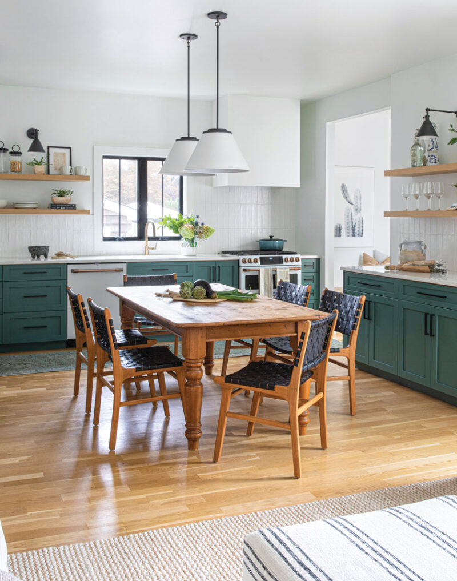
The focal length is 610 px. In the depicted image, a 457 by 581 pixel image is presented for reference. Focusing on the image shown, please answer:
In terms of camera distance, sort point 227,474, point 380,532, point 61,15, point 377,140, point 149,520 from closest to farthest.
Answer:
point 380,532 → point 149,520 → point 227,474 → point 61,15 → point 377,140

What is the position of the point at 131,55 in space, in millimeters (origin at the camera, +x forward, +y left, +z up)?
(5180, 820, 1993)

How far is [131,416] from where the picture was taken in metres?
4.24

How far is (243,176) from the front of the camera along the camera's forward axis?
6883mm

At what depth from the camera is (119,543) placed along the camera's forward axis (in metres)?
2.53

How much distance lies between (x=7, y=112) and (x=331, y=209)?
372 cm

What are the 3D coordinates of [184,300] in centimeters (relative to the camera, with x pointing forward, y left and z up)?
(423, 30, -7)

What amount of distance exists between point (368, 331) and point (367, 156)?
4912 mm

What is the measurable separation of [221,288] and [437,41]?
256 cm

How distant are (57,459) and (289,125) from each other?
4894 mm

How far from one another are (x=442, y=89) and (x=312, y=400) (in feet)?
10.6

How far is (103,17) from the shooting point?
421cm

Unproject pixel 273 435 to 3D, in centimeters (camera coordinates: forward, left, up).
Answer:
(382, -28, -91)

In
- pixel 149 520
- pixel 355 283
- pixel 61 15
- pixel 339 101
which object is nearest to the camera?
pixel 149 520

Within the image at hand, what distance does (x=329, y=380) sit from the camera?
3.97 meters

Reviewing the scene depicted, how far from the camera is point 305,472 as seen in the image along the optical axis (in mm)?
3250

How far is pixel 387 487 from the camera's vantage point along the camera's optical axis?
10.1ft

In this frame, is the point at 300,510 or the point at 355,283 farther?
the point at 355,283

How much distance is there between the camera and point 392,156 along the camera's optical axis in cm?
582

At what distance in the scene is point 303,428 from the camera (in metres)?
3.82

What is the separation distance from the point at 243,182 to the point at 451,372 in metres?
3.41

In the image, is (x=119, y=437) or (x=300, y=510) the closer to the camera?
(x=300, y=510)

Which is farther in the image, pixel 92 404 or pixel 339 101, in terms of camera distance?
pixel 339 101
